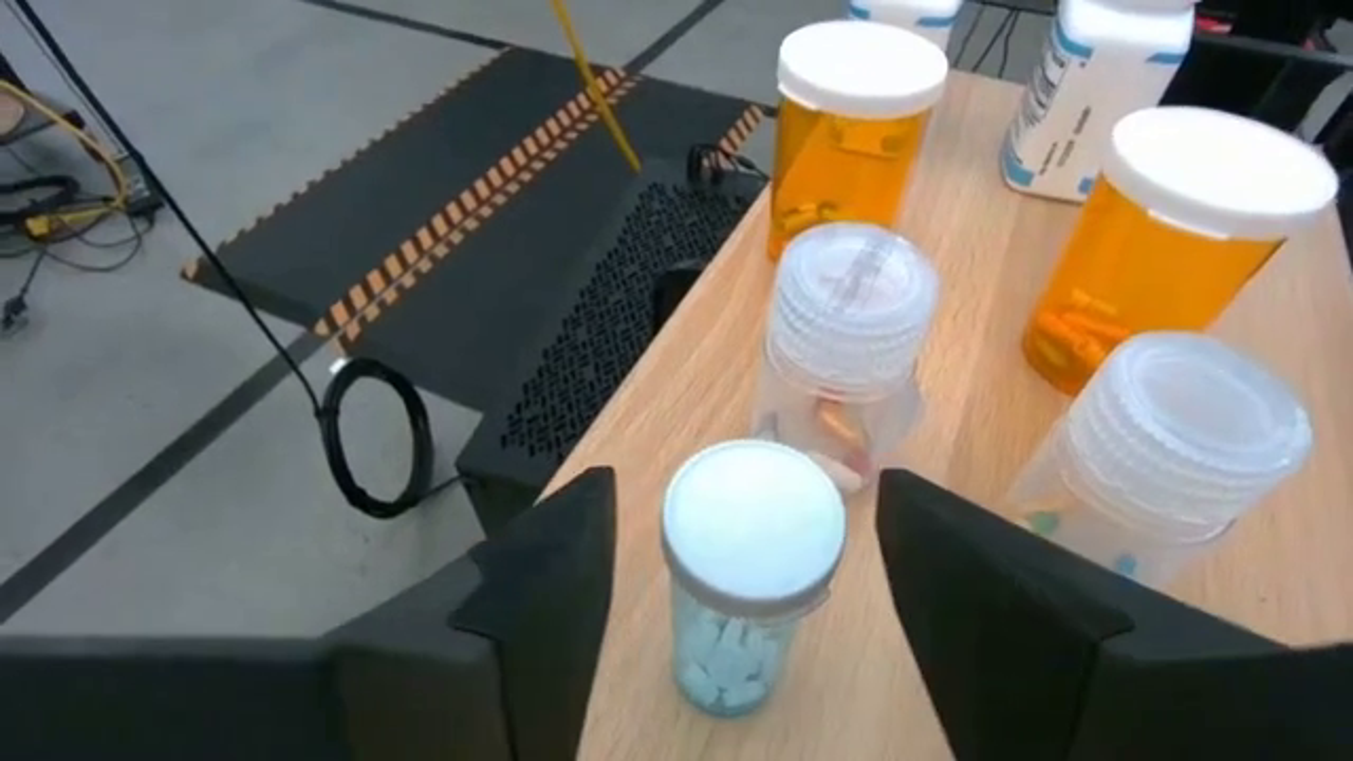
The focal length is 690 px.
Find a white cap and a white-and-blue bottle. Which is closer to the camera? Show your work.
White cap: pixel (753, 569), depth ~ 9.4 cm
White-and-blue bottle: pixel (1102, 85), depth ~ 21.7 cm
Compare the depths: 9.4 < 21.7
Closer to the camera: white cap
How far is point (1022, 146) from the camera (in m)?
0.246
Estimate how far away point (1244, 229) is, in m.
0.142
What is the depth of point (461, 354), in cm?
150.2
